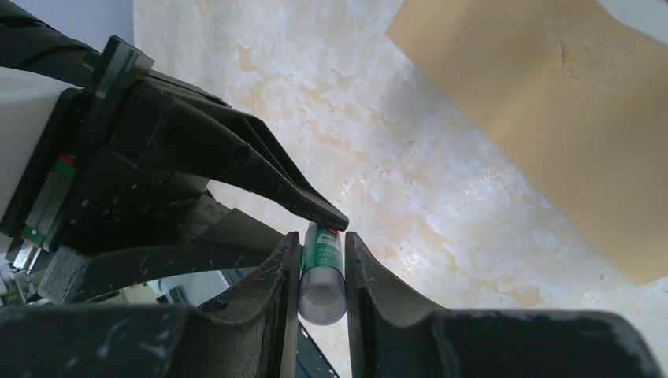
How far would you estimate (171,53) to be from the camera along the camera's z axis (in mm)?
510

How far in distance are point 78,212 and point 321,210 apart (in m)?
0.10

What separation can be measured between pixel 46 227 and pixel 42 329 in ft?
0.29

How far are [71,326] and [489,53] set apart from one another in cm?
22.9

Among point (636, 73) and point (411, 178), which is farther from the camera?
point (411, 178)

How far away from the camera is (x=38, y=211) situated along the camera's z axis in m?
0.10

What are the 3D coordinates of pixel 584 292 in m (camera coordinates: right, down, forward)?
(0.150, 0.061, 0.202)

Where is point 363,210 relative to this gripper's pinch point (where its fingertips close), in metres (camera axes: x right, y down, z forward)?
(0.031, -0.003, 0.165)

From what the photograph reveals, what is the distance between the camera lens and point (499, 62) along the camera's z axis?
20.1 centimetres

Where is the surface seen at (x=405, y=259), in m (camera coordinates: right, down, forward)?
(0.062, 0.059, 0.295)

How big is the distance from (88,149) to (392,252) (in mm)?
249

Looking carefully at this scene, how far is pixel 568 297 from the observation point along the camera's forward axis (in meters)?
0.21

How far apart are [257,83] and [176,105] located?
0.975 ft

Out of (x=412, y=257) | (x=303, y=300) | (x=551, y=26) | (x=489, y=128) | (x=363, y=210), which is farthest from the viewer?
(x=363, y=210)

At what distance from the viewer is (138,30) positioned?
0.57 m

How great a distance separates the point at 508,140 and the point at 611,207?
64 mm

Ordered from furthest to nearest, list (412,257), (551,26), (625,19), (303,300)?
(412,257)
(551,26)
(625,19)
(303,300)

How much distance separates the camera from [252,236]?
174mm

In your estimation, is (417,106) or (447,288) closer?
(417,106)

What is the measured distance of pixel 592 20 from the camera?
166mm

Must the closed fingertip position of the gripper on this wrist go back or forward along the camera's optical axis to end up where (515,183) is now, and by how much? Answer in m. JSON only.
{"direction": "forward", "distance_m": 0.064}

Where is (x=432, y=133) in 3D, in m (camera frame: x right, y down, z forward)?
(0.071, -0.042, 0.244)

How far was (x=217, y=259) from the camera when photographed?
0.495 feet

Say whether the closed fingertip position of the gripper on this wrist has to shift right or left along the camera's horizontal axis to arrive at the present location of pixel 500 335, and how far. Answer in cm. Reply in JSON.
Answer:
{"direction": "right", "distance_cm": 2.0}

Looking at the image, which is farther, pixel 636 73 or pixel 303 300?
pixel 636 73

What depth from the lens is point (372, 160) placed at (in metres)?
0.29

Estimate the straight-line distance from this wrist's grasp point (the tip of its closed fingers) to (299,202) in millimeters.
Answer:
22
